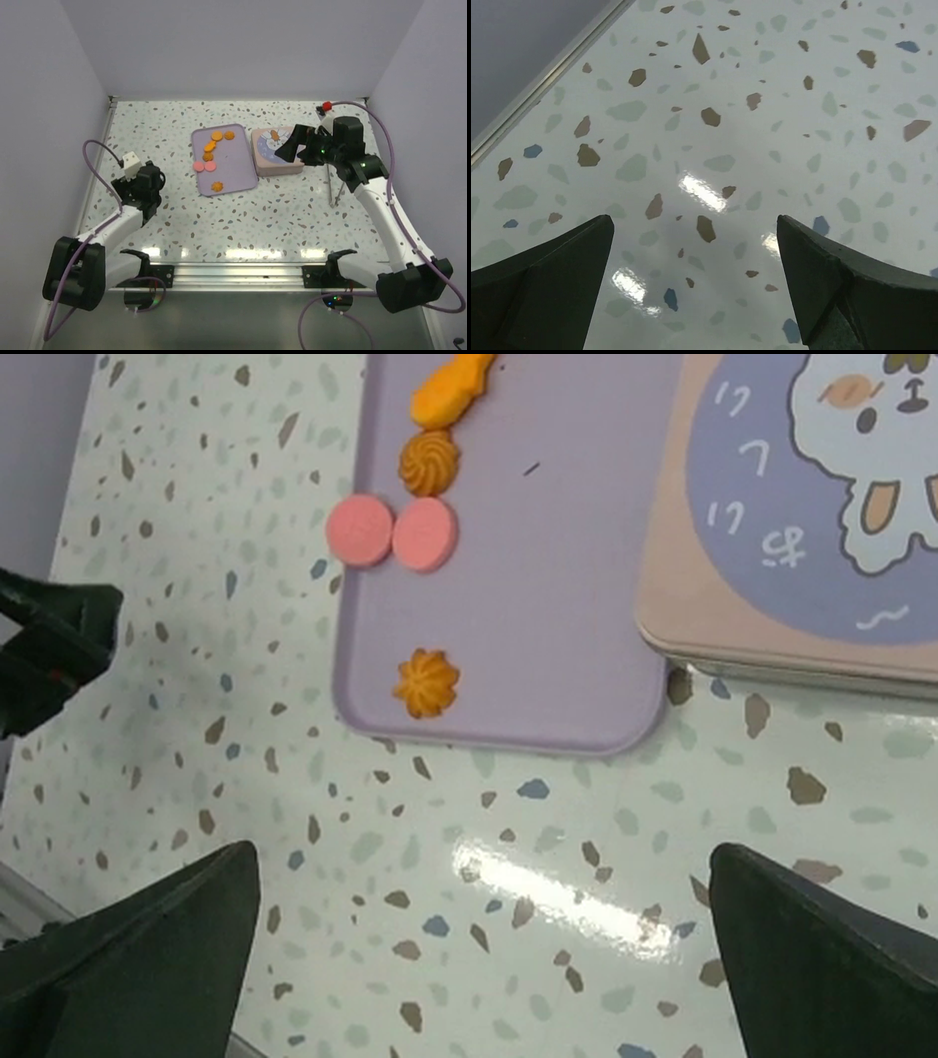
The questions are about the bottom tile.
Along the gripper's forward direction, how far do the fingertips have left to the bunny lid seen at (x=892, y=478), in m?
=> About 0.184 meters.
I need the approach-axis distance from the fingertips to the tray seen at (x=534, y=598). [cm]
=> About 27.0 centimeters.
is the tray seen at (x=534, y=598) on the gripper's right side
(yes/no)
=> Yes.
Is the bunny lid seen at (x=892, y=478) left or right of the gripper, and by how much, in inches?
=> Right: 5.9 inches.
